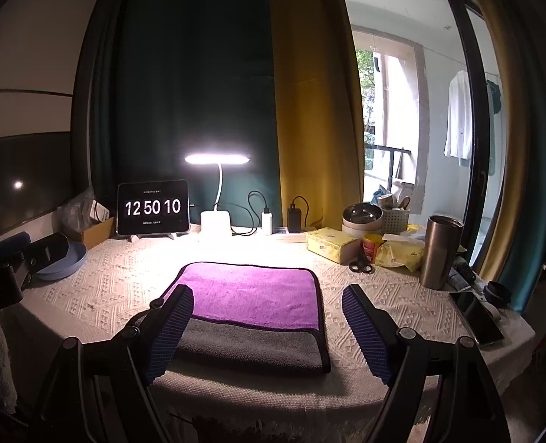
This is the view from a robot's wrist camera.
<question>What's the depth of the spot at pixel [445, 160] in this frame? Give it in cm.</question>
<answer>186.8 cm</answer>
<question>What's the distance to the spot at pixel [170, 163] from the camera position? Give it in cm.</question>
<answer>70.1 cm</answer>
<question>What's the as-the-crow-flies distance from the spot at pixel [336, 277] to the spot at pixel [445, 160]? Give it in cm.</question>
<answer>233.0 cm</answer>
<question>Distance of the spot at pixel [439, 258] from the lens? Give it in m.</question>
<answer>0.381 m</answer>
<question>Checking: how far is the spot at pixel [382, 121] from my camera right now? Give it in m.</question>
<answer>2.204 m</answer>
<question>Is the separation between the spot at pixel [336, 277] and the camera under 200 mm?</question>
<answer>No</answer>
